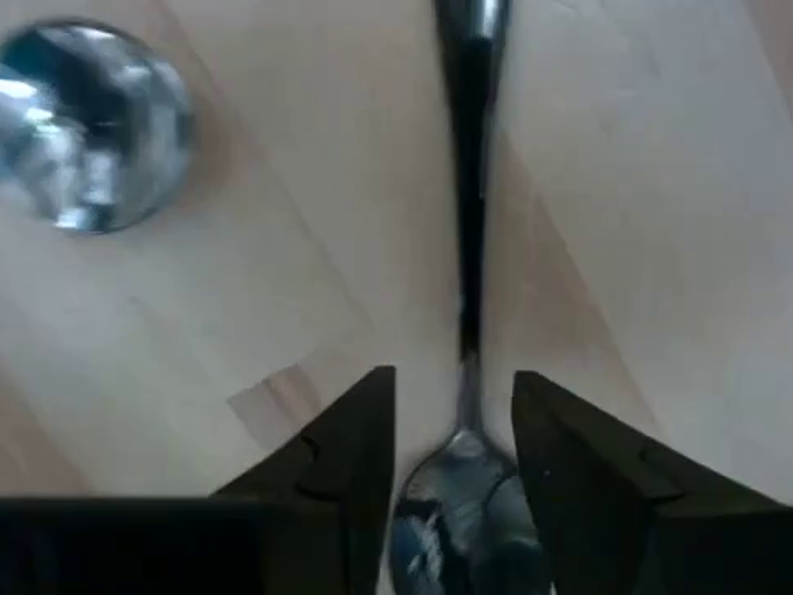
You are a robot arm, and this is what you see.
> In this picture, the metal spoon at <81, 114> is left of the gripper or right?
Left for the metal spoon at <81, 114>.
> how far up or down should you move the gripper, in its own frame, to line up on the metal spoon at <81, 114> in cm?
About 5.3 centimeters up.
